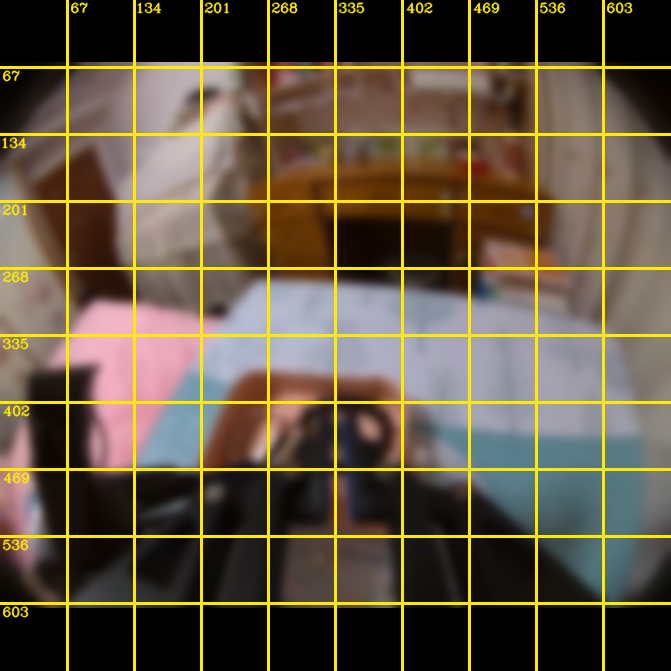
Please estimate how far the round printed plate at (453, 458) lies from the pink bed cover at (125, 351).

935 mm

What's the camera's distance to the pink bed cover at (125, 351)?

647 mm

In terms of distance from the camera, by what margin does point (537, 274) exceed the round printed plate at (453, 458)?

282 mm

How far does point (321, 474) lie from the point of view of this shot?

78 mm

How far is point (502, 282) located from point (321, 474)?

685 mm

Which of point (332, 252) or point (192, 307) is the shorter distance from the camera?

Point (332, 252)

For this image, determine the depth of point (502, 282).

555 mm

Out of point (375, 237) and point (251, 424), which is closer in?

Point (251, 424)

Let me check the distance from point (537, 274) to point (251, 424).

707 mm

